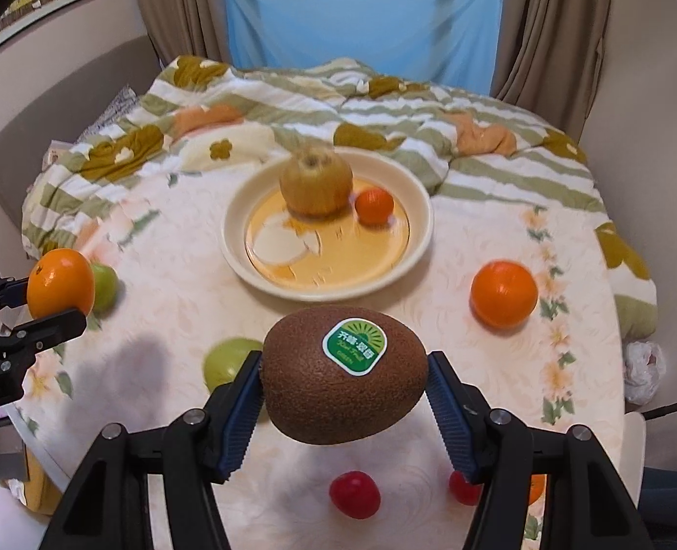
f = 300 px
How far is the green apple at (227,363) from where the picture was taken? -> It's 6.9 in away.
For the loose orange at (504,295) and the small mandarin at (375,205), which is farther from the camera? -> the small mandarin
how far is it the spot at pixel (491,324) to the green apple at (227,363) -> They're about 8.0 in apart.
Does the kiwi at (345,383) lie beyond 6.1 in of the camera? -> no
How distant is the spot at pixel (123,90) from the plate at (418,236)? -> Best guess: 62.3 in.
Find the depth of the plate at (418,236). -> Depth: 10.2 in.
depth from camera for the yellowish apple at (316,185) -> Roughly 10.4 in from the viewpoint.
